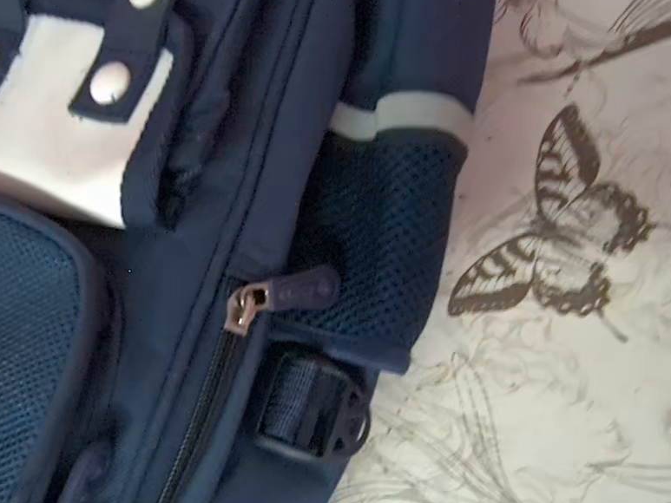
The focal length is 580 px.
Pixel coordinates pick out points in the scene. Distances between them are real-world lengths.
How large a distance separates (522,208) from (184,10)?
14.9 cm

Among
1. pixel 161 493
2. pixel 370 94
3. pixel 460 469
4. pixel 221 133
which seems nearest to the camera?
pixel 161 493

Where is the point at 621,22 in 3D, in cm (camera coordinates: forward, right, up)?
(25.6, 11.2, 8.4)

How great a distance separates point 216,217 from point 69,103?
0.06 meters

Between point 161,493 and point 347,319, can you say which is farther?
point 347,319

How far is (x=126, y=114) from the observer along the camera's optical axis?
17.9 cm

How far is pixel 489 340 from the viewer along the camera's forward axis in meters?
0.24

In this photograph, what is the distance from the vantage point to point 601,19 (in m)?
0.26

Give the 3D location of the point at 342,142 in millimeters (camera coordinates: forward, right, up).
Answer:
(206, 1, 34)

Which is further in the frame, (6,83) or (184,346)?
(6,83)

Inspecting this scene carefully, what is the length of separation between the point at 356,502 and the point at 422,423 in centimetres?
4.2

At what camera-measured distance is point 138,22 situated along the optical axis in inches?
7.41

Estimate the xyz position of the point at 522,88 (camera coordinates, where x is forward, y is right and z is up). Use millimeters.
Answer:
(258, 75, 62)

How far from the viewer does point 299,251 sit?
198 millimetres

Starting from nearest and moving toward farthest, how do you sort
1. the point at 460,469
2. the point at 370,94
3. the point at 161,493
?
the point at 161,493 < the point at 370,94 < the point at 460,469

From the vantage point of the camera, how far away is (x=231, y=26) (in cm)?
18.3

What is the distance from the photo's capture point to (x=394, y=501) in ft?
0.79

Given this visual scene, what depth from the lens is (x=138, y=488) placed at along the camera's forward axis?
154mm

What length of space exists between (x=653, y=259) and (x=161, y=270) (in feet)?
0.61

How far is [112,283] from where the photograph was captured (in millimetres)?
169

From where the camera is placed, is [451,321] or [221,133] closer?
[221,133]

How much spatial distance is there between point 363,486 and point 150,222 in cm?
14.2

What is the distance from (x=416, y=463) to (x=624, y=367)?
8.8cm
